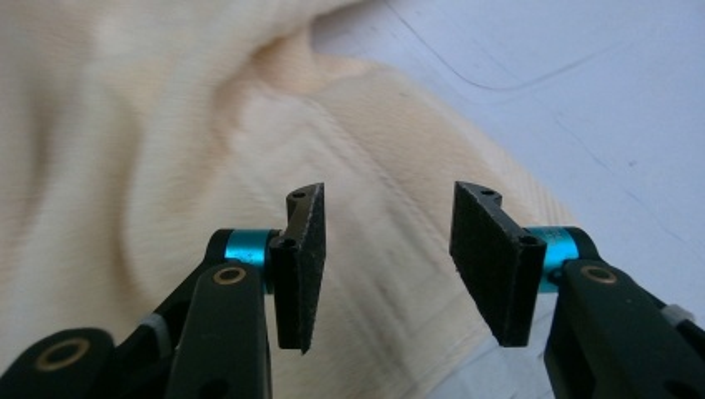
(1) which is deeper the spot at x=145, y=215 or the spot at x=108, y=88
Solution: The spot at x=108, y=88.
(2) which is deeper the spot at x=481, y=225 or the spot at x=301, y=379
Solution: The spot at x=301, y=379.
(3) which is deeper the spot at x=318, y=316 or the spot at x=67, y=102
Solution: The spot at x=67, y=102.
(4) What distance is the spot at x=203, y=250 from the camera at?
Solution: 144 millimetres.
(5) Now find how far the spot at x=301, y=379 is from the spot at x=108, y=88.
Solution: 176 millimetres.
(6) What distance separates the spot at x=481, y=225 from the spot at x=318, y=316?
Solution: 73 millimetres.
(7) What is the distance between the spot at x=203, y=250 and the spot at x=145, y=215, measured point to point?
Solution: 33 millimetres.
